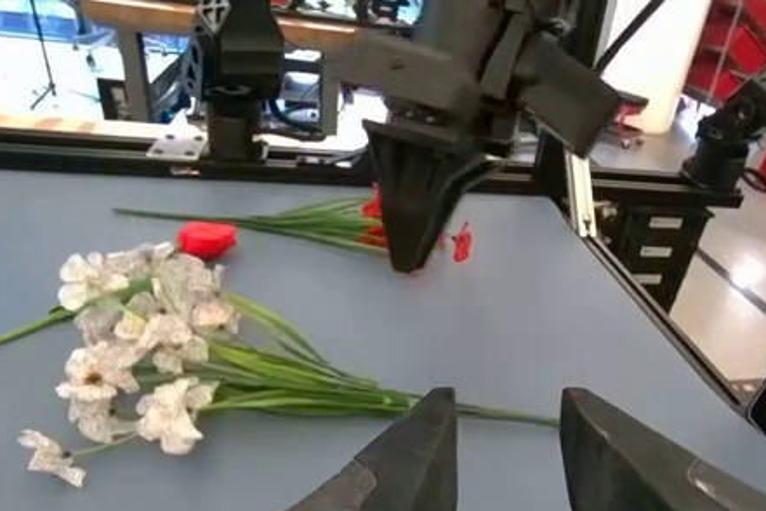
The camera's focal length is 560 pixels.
Would you say the red tulip seen at [205, 237] is less than 31 centimeters from the gripper's fingertips? Reply YES or NO.

NO

Would you say the stem seen at [44, 324] is less than 20 centimeters from the gripper's fingertips? Reply YES or NO.

NO

